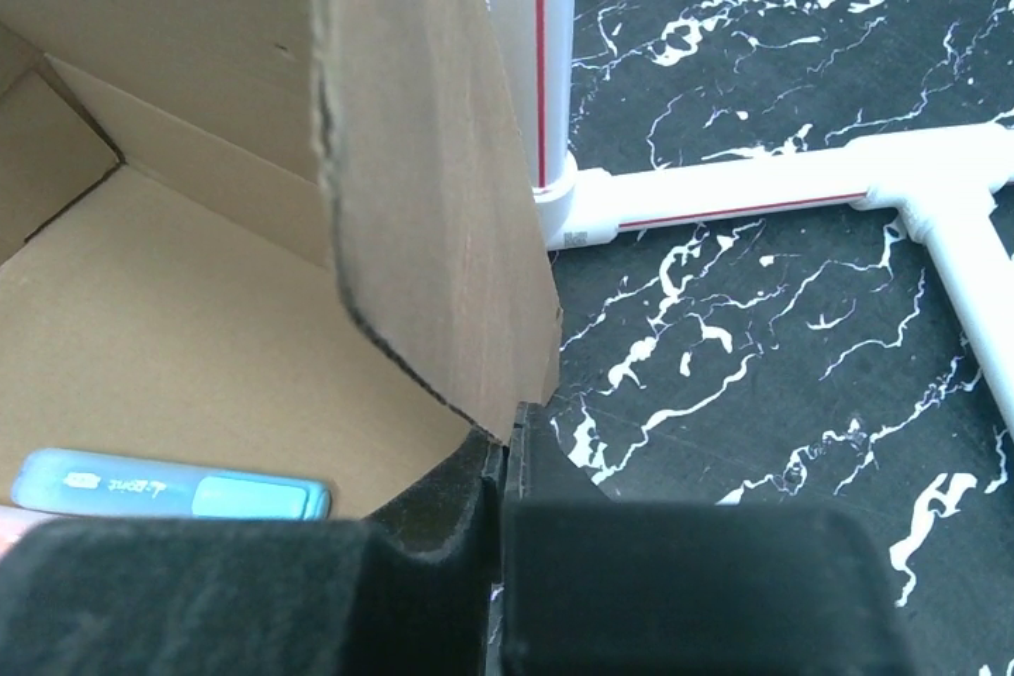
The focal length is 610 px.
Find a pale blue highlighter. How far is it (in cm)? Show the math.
Position in the image: (71, 482)
Edge pixels: (19, 476), (328, 511)
Apparent size = sqrt((328 - 19)^2 + (511 - 476)^2) = 311 px
True size: about 11.9 cm
Distance from the camera = focal length * true size / apparent size = 610 * 11.9 / 311 = 23.3 cm
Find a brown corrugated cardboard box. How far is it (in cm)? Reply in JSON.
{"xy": [154, 334], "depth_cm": 27.0}
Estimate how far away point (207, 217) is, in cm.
29.7
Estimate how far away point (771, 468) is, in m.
0.246
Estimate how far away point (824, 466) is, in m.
0.246
